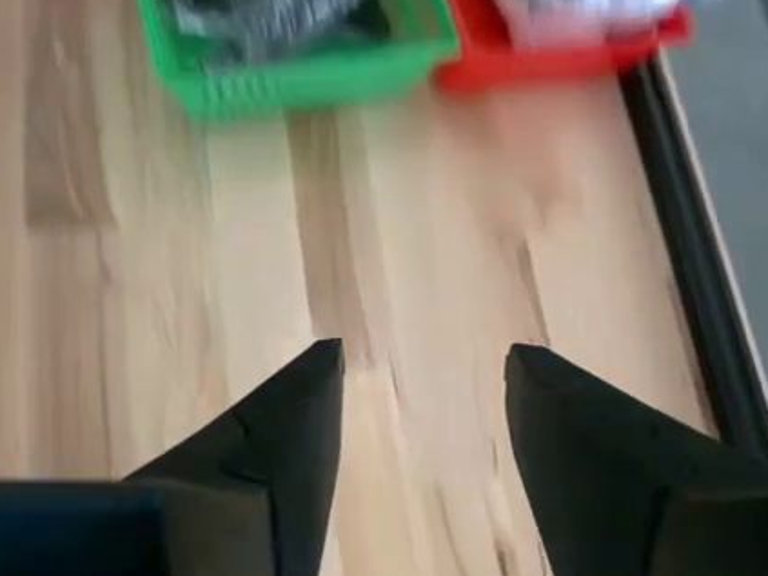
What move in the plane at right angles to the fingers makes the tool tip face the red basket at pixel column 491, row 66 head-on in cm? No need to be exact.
That's 6 cm right and 4 cm up.
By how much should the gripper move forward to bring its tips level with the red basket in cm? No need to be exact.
Something like 24 cm.
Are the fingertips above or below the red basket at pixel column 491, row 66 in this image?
In the image, the fingertips are below the red basket at pixel column 491, row 66.
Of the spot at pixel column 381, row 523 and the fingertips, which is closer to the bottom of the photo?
The spot at pixel column 381, row 523 is nearer the bottom of the photo than the fingertips.
